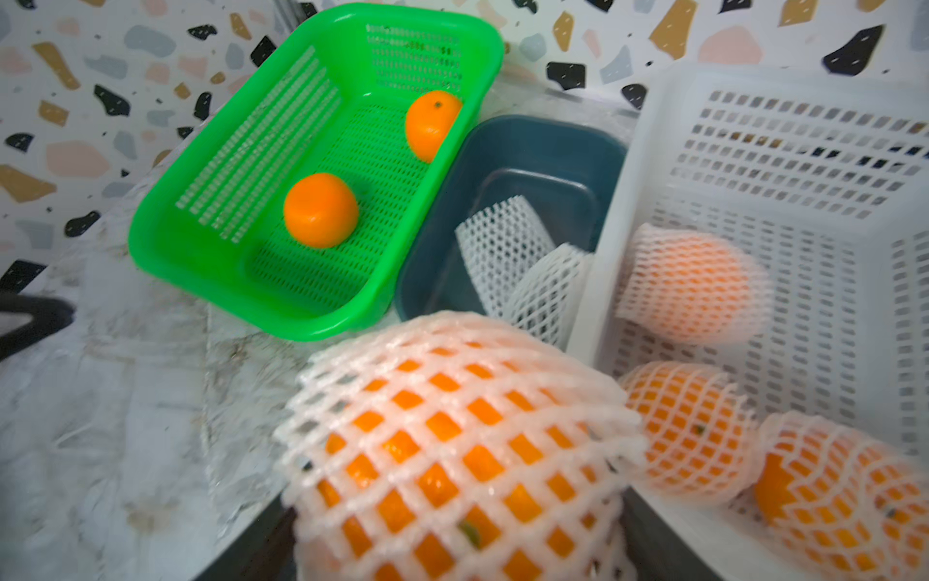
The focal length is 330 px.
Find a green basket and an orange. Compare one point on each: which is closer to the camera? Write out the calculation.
Green basket: pixel (314, 115), depth ~ 42.7 cm
Orange: pixel (321, 206), depth ~ 32.5 cm
Depths: 32.5 < 42.7
Closer: orange
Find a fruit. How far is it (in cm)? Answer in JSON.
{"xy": [698, 424], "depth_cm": 19.8}
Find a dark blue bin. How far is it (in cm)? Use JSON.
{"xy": [549, 162], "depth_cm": 35.9}
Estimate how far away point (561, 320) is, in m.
0.226
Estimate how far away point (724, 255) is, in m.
0.241
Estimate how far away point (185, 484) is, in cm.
29.5
